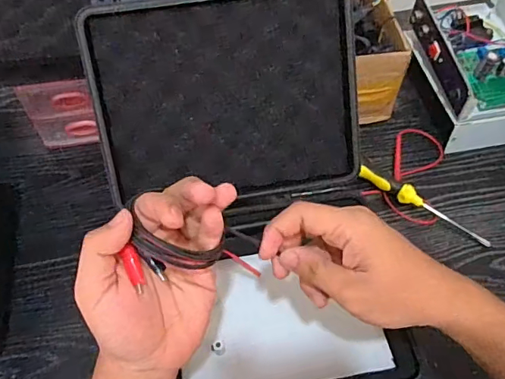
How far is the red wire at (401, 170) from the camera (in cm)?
66.7
